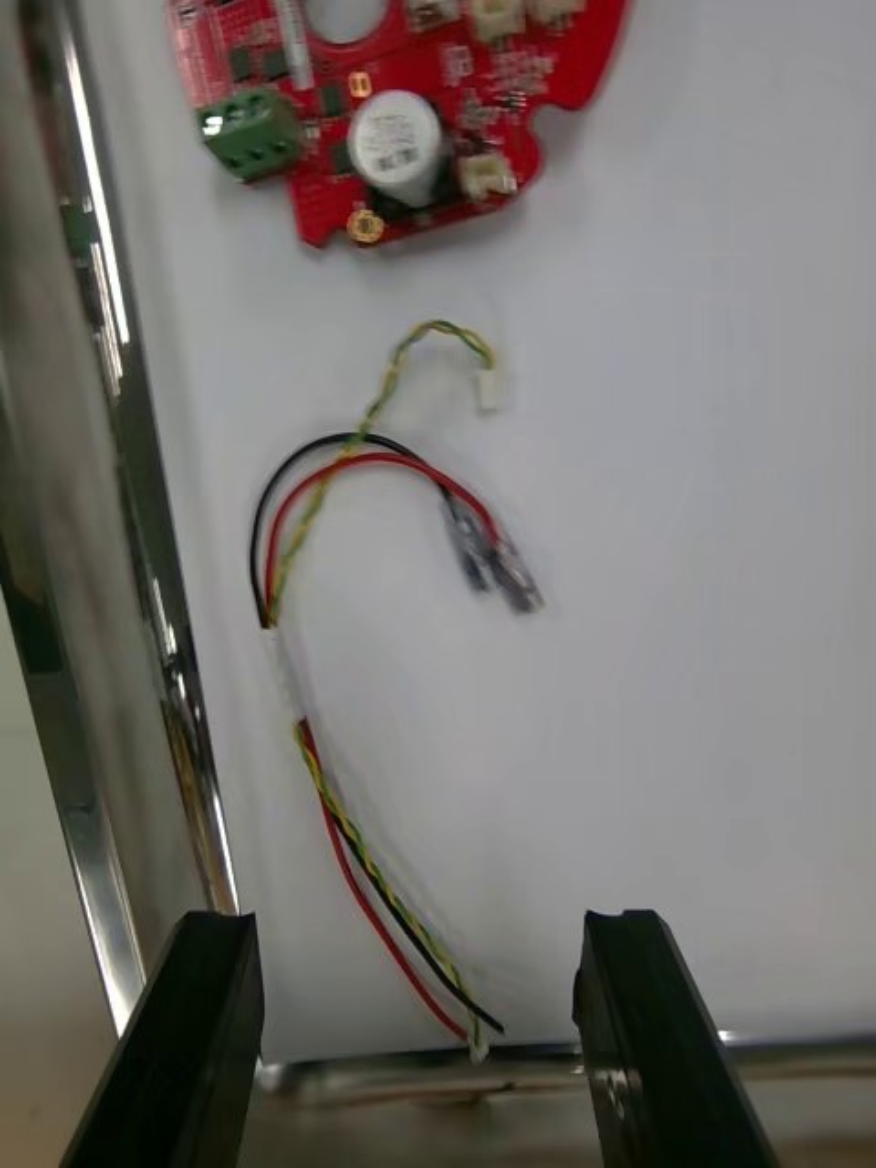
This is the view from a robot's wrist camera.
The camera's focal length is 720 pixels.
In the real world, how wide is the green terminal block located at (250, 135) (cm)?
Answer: Approx. 1.9cm
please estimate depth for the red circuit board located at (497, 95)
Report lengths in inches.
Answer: Approx. 5.2in
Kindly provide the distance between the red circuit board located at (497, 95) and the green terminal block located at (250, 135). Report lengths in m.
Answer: Approx. 0.047m
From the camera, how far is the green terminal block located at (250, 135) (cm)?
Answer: Approx. 13.5cm
